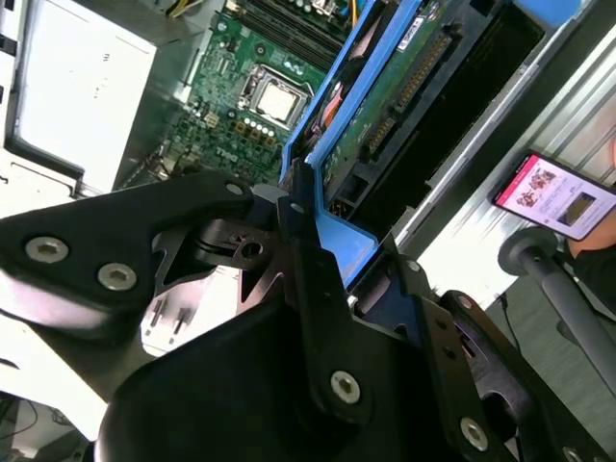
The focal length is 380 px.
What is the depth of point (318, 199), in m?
0.14
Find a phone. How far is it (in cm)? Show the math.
Position in the image: (544, 192)
Opposite edges: (542, 225), (569, 168)
Apparent size = √((569 − 542)² + (225 − 168)²) = 63 px
Real size ≈ 8.1 cm
Distance from the camera = focal length × real size / apparent size = 380 × 8.1 / 63 = 48.9 cm
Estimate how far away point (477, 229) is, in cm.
52.4
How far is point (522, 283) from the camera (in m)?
1.64
